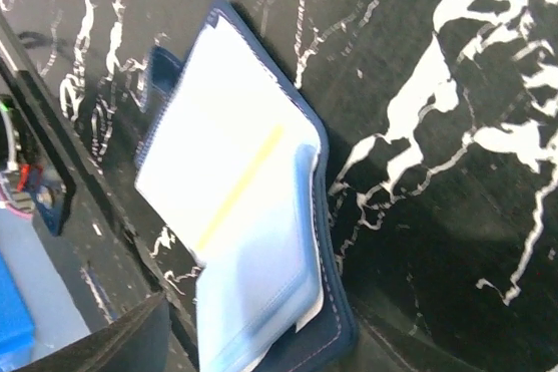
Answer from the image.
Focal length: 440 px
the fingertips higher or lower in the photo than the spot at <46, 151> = lower
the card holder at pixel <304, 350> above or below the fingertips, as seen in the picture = below
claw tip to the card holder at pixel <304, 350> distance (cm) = 3.1
